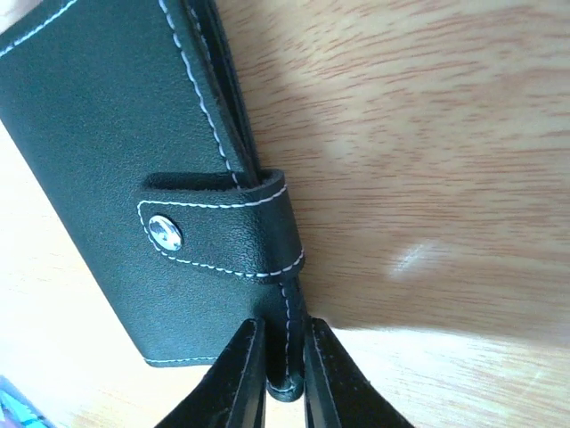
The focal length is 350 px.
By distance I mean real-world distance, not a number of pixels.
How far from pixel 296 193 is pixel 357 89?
2.8 cm

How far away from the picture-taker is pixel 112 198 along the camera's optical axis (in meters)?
0.089

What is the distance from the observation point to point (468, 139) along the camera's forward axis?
62mm

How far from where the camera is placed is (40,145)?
9.1cm

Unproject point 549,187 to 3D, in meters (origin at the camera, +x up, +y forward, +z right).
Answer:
(0.004, 0.059, 0.046)

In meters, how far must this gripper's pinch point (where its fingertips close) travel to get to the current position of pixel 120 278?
0.053

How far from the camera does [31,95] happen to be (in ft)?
0.274

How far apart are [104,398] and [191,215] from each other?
20.9 cm

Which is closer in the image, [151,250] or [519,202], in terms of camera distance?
[519,202]

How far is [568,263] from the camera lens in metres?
0.064

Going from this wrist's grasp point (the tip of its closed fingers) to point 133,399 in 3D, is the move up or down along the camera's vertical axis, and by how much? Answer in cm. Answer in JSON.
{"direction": "down", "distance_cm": 7.4}

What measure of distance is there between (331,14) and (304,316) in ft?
0.211

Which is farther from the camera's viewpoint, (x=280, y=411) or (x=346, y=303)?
(x=280, y=411)

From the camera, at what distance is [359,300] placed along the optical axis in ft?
0.294

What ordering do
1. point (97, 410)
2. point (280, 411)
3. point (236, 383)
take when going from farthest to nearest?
1. point (97, 410)
2. point (280, 411)
3. point (236, 383)

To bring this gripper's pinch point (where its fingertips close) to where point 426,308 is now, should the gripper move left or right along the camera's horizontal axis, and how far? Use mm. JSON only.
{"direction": "right", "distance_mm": 33}

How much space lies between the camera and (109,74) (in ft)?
0.230

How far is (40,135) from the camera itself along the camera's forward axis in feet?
0.292

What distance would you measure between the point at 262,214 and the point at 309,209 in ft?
0.062

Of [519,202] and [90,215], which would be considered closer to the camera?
[519,202]

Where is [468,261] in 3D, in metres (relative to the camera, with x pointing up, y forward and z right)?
(-0.010, 0.072, 0.039)

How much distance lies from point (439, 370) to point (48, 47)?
4.67 inches

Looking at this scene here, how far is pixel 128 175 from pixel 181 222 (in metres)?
0.019

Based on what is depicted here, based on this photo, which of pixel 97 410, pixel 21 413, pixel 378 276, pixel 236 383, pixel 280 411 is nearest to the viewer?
pixel 236 383

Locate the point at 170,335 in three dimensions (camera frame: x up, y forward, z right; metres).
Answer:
(-0.039, 0.110, -0.035)

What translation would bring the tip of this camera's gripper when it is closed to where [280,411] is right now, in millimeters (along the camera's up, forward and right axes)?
(-42, 37, -1)

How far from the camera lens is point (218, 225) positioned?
7.1cm
